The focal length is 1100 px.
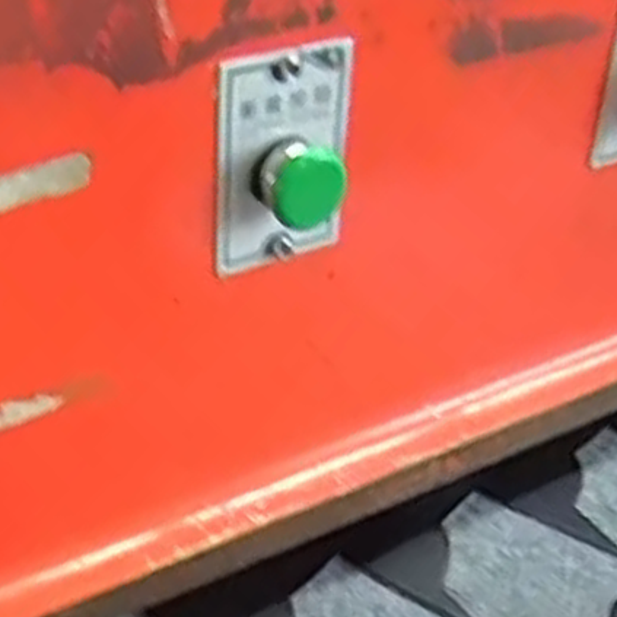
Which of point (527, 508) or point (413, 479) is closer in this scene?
point (413, 479)

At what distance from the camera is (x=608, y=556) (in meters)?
0.606

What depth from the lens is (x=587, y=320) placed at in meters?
0.739

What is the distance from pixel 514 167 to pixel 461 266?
0.090 m

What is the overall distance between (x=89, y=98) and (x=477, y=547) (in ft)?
1.133

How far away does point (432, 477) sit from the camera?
0.570 m

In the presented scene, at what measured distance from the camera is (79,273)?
41.5 cm

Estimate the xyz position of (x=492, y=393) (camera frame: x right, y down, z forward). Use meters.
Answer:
(0.097, 0.045, 0.603)

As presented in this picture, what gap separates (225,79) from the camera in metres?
0.410

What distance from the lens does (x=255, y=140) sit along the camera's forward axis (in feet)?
1.422

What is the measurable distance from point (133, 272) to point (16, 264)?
0.165 feet

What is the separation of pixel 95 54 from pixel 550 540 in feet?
1.238

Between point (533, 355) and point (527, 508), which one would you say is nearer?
point (527, 508)

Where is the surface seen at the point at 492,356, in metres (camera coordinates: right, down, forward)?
(0.124, 0.033, 0.771)

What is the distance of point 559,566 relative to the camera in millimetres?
596

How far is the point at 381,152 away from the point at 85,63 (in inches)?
13.22

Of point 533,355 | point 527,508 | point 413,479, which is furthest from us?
point 533,355

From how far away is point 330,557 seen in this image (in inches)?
22.97

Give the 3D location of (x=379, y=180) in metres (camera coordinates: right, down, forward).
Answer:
(0.044, -0.080, 0.701)

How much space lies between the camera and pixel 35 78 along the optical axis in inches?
14.32

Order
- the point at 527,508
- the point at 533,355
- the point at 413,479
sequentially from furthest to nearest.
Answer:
the point at 533,355
the point at 527,508
the point at 413,479

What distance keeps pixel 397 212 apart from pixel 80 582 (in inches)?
13.34
